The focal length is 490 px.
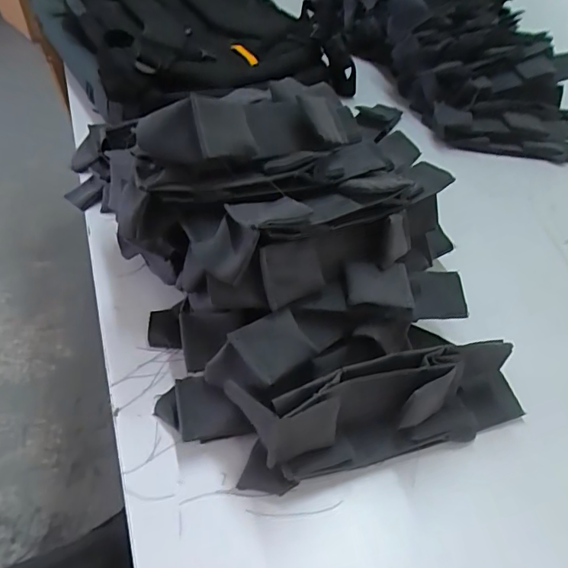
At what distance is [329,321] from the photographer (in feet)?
1.254

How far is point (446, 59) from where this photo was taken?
2.163 ft

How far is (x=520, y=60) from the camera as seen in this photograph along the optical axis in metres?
0.684

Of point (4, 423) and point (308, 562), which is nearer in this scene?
point (308, 562)

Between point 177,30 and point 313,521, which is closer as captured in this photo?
point 313,521

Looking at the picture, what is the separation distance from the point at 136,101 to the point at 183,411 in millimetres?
392

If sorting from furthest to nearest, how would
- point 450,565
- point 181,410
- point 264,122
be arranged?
1. point 264,122
2. point 181,410
3. point 450,565

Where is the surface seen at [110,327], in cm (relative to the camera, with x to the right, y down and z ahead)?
(-15.1, 3.8, 44.1)

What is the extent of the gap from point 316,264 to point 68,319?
128.9cm

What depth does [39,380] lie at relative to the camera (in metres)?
1.335

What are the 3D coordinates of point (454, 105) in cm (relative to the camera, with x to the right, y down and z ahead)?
(23.3, -24.4, 65.5)

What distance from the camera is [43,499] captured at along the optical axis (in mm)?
1092

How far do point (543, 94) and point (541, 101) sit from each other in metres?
0.011

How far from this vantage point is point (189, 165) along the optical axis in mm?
354

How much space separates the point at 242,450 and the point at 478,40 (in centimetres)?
64.1

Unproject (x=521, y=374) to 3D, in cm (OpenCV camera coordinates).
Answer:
(19.8, 7.6, 40.8)

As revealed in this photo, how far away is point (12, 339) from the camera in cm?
144.8

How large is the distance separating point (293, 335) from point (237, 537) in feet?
0.443

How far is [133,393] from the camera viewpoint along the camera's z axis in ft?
1.307

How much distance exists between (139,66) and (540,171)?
1.755 ft

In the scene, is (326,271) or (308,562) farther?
(326,271)

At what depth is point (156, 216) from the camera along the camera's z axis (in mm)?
361

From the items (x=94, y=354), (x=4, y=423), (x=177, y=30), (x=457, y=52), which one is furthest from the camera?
(x=94, y=354)
